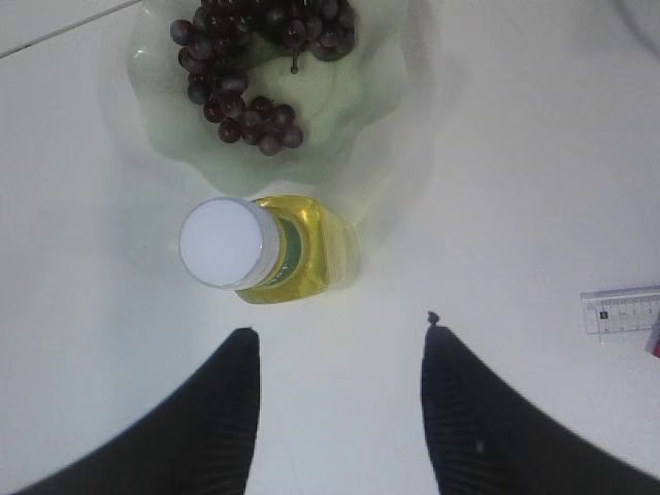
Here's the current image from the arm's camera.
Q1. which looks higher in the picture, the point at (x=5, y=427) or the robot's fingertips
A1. the robot's fingertips

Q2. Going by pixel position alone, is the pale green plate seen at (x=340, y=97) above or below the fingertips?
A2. above

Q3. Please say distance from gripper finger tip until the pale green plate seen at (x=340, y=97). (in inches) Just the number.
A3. 13.2

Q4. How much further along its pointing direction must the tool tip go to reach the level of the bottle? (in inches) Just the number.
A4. 4.2

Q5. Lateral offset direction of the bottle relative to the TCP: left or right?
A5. left

